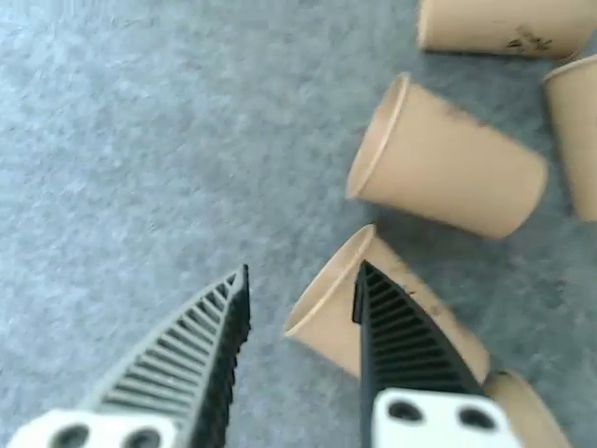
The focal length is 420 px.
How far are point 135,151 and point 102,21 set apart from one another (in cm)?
9.4

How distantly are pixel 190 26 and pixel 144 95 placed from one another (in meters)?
0.057

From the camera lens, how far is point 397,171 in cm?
20.7

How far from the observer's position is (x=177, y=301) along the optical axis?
255 millimetres

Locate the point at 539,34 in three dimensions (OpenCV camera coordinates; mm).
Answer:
(131, -104, 227)

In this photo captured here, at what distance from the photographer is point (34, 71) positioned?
0.910 ft

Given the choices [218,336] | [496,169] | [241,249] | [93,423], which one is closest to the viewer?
[93,423]

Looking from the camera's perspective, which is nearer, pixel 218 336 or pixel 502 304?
pixel 218 336

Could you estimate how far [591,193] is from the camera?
219mm

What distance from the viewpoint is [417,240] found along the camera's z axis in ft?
0.856

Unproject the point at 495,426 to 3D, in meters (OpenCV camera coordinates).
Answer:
(0.034, 0.034, 0.073)

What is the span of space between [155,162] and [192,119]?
37mm

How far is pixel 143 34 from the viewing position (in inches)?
11.10

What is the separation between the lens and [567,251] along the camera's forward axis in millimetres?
260

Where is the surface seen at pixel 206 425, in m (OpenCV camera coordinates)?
(-0.018, 0.039, 0.084)

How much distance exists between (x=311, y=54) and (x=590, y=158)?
17.5 centimetres

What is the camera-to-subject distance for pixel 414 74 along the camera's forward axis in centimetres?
27.9

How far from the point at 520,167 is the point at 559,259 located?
0.081 metres

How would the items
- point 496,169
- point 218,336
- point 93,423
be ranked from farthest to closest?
point 496,169
point 218,336
point 93,423

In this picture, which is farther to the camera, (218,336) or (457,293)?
(457,293)

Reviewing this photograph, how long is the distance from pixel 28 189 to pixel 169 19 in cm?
14.4

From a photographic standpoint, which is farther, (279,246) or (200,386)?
(279,246)

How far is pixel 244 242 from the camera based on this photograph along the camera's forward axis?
0.855ft
